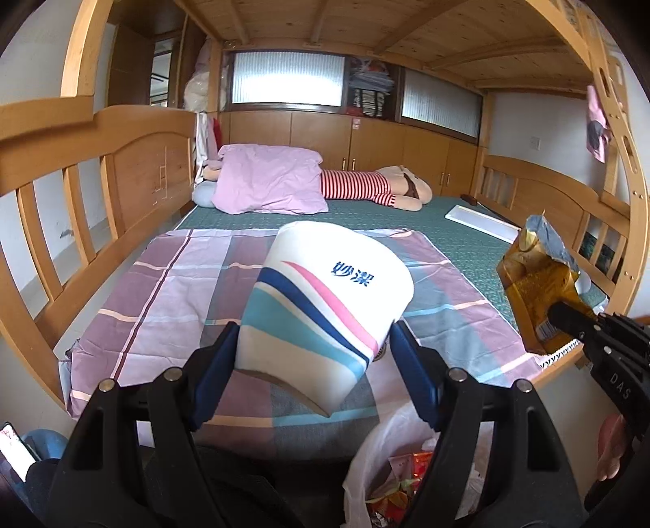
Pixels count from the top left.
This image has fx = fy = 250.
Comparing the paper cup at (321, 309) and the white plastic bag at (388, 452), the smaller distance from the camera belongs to the paper cup.
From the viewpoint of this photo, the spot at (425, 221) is one hundred nine centimetres away.
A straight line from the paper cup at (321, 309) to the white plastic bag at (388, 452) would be thirty-four centimetres long.
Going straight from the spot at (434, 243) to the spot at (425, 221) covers twenty-six centimetres.
